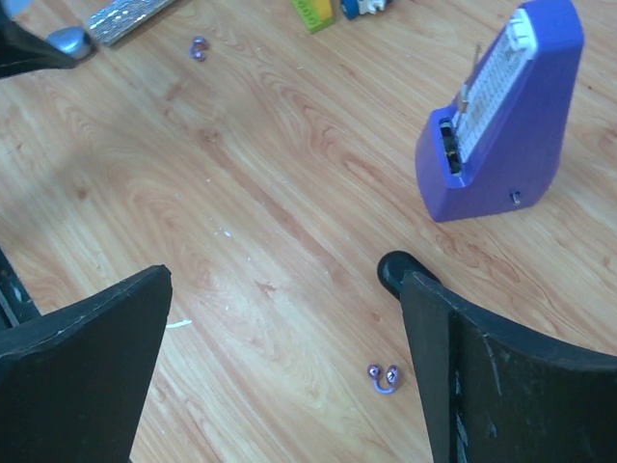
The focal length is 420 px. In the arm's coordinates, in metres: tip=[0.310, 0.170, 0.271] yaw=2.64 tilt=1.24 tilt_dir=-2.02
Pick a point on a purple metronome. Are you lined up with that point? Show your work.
Purple metronome: at (490, 142)
Going straight down, the gripper lands at: (339, 343)
Gap right in the picture ≈ 0.123 m
Gap up in the picture ≈ 0.128 m
Picture right, in the arm's axes = (cos(yaw), sin(yaw)) = (cos(2.64), sin(2.64)) = (-0.877, 0.481)
Picture up, in the arm's axes = (-sin(yaw), cos(yaw)) = (-0.481, -0.877)
Move = gap right × picture right + gap up × picture up = 0.123 × (-0.877, 0.481) + 0.128 × (-0.481, -0.877) = (-0.169, -0.053) m
Target = tip + move = (0.310, 0.170) + (-0.169, -0.053) = (0.141, 0.117) m
Length of the move = √((-0.169)² + (-0.053)²) = 0.177 m
Lined up (within 0.02 m)? 0.177 ≥ 0.02, so no
